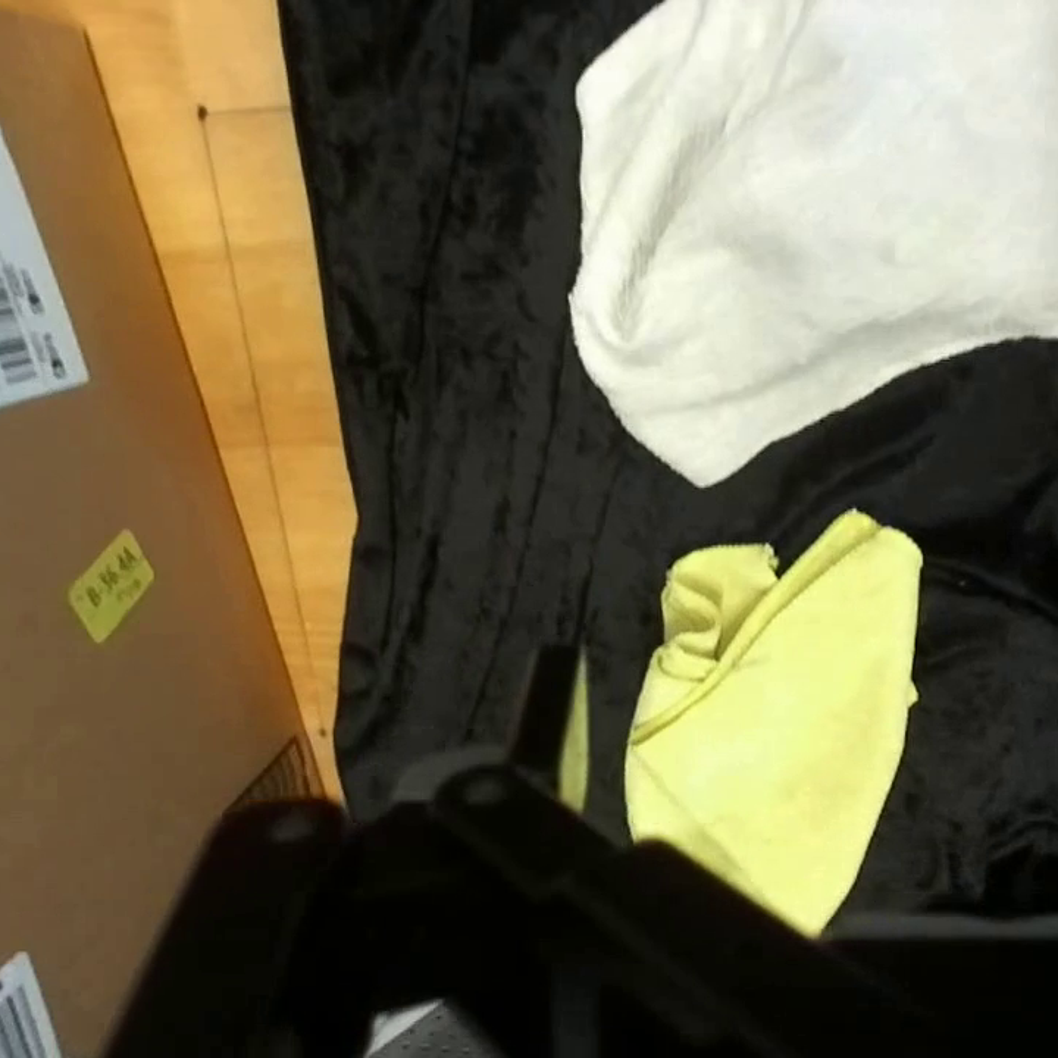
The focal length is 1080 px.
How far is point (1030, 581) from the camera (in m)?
0.486
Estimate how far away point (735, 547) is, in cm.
49.2
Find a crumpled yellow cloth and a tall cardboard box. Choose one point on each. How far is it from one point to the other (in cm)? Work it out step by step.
Crumpled yellow cloth: at (788, 733), depth ≈ 47.2 cm
Tall cardboard box: at (22, 661), depth ≈ 37.6 cm
Gap across the image ≈ 28.1 cm
Depth gap = 47.2 - 37.6 = 9.6 cm
Total distance = √(gap across the image² + depth gap²) = √(28.1² + 9.6²) = 29.7 cm
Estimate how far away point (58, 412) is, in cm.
41.2
